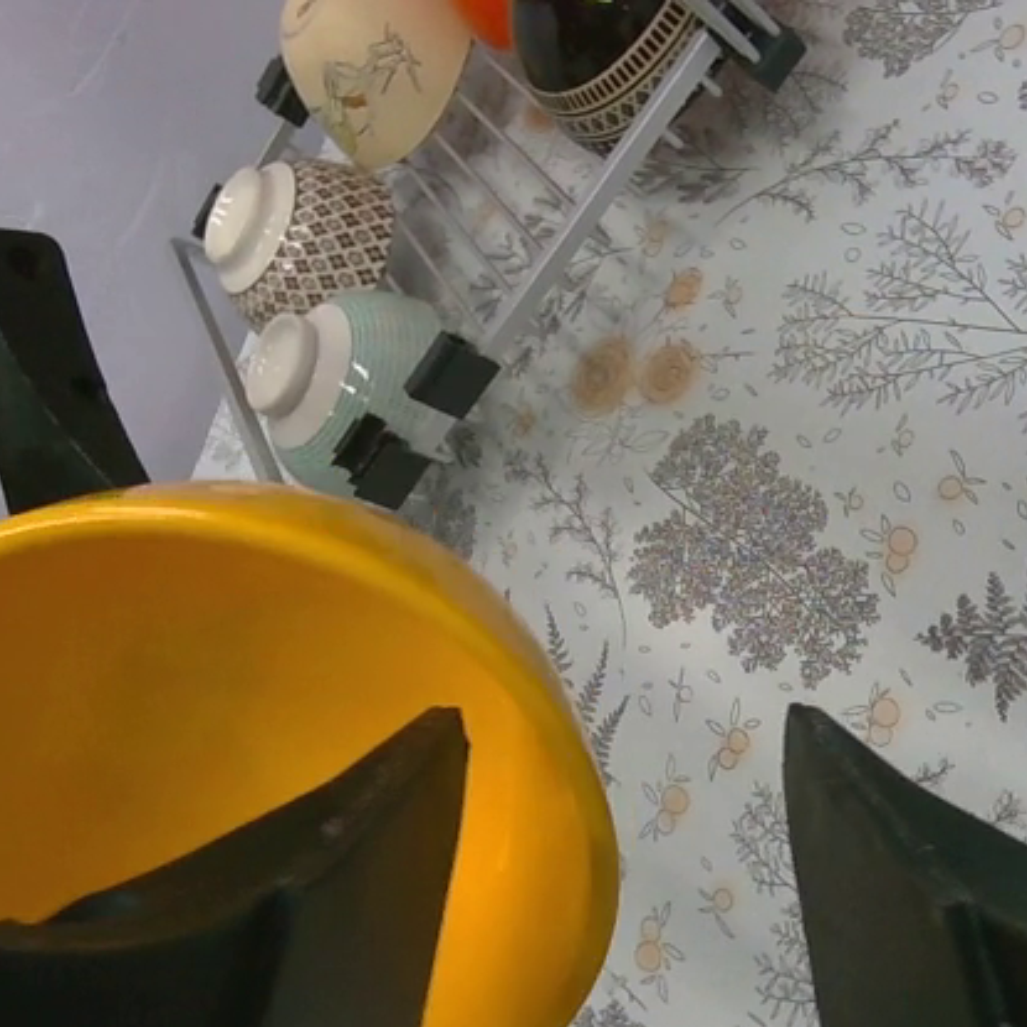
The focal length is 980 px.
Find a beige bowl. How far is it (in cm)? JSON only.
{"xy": [374, 68], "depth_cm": 48.3}
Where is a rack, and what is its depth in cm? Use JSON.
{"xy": [459, 369], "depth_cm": 40.0}
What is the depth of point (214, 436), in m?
0.716
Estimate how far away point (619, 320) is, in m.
0.451
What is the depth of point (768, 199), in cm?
40.6
